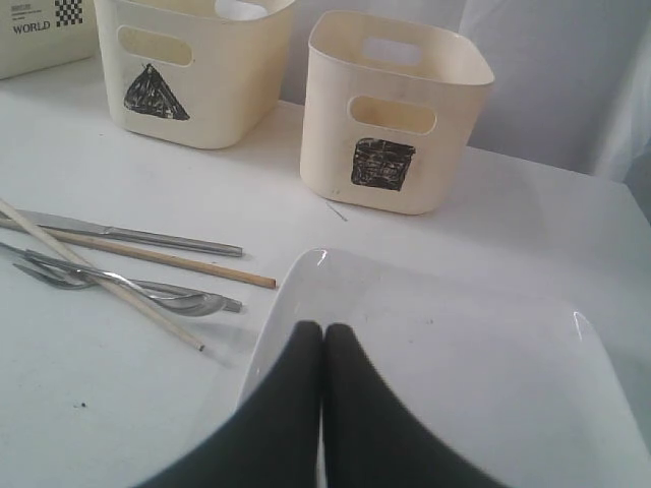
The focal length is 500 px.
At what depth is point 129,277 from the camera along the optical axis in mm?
385

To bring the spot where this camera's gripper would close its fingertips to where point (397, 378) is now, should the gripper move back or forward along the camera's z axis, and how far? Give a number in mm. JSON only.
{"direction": "forward", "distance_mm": 219}

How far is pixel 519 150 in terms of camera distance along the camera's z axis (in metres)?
0.786

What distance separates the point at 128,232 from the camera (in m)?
0.426

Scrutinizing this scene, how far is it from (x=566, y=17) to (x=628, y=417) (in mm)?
551

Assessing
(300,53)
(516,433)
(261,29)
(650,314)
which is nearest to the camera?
(516,433)

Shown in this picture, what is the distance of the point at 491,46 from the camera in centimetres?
71.7

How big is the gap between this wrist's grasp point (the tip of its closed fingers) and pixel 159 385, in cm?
22.5

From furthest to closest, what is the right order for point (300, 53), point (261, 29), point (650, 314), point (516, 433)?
point (300, 53) > point (261, 29) > point (650, 314) > point (516, 433)

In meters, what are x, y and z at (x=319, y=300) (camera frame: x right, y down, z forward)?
(-0.004, 0.061, 0.391)

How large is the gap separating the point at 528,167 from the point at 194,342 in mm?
524

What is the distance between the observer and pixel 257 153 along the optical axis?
597 millimetres

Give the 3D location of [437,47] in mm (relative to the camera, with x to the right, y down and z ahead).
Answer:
(150, -233, 669)

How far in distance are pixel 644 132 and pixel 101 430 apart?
74.2 centimetres

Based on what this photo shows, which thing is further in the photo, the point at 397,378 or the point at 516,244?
the point at 516,244

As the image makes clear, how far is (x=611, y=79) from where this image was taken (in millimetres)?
712

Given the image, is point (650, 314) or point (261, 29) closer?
point (650, 314)

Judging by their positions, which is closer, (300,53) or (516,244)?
(516,244)

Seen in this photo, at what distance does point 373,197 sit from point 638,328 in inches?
10.15

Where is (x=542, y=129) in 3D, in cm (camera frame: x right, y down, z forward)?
(33.0, -14.1, 76.3)

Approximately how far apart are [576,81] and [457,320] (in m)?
0.498

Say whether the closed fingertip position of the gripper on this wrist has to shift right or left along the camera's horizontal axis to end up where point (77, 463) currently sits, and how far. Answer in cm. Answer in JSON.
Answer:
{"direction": "left", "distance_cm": 12.8}

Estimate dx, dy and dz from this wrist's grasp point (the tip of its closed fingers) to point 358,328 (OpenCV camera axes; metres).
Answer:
(0.026, 0.047, 0.253)

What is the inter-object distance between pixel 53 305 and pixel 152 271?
0.231 ft

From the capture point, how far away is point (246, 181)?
53.5 cm

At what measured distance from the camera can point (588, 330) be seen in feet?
1.305

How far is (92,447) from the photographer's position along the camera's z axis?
0.893 ft
